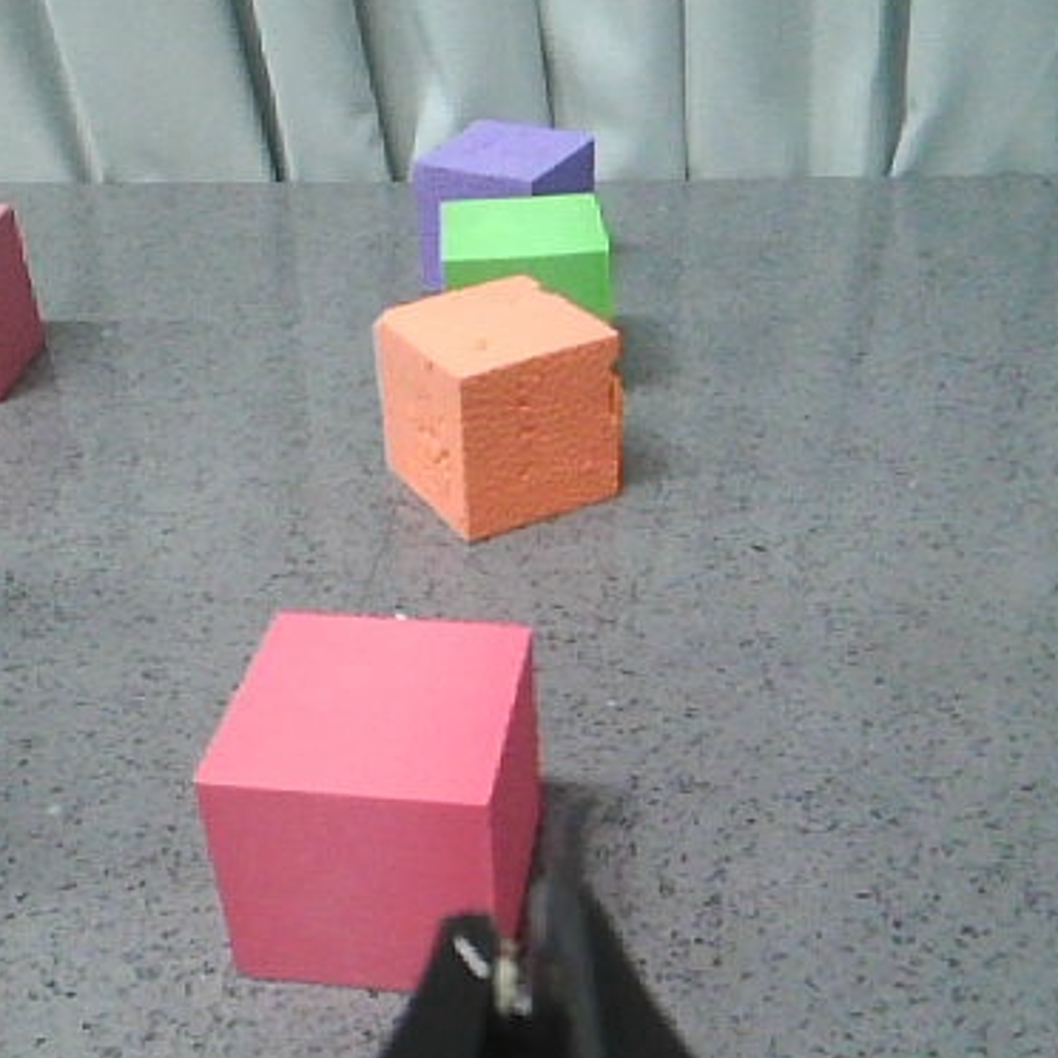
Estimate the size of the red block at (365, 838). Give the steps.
True span ≈ 8.3 cm
Endpoints: (357, 986), (377, 617)
Span in the image = √((377 - 357)² + (986 - 617)²) = 370 px
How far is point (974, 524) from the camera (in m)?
0.458
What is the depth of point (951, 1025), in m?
0.299
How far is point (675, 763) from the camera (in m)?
0.370
